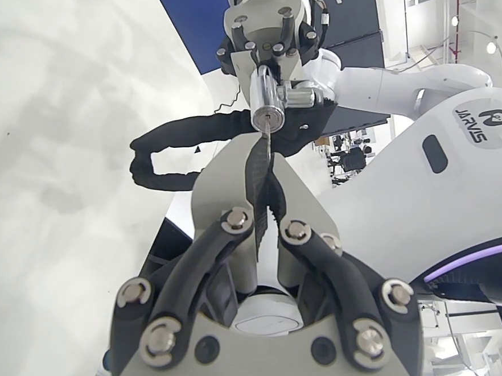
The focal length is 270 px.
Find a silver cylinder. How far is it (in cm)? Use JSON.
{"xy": [265, 104], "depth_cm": 15.9}
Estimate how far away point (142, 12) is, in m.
0.50
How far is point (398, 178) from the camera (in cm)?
38.6
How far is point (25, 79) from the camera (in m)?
0.28
